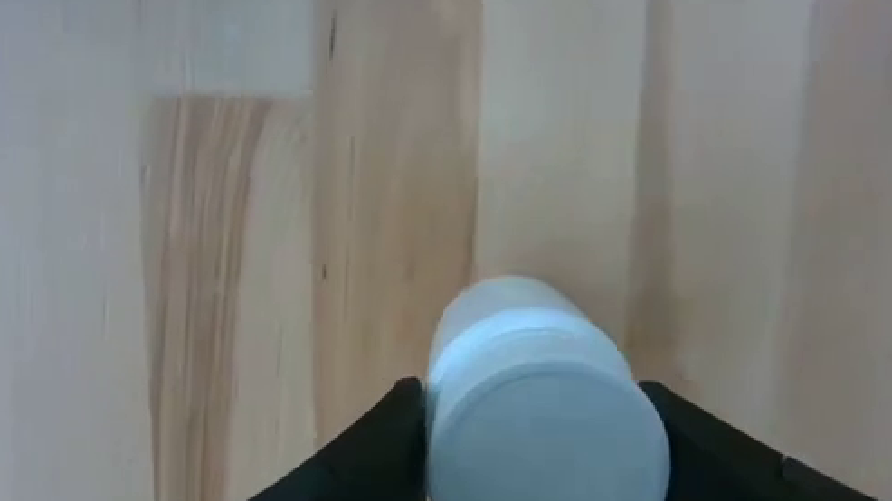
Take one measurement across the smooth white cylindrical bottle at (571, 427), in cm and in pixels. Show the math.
Physical size ≈ 3.4 cm
Opposite edges: (428, 431), (663, 426)
Size in the image = √((663 - 428)² + (431 - 426)²) = 235 px
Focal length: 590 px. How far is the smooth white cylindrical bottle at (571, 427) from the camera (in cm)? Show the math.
Distance = focal length · physical size / size in the image = 590 · 3.4 / 235 = 8.5 cm
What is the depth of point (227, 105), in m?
0.150
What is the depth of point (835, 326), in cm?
17.6
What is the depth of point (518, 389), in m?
0.083
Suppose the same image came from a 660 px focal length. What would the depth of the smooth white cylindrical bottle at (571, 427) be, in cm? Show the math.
Distance = focal length · physical size / size in the image = 660 · 3.4 / 235 = 9.5 cm
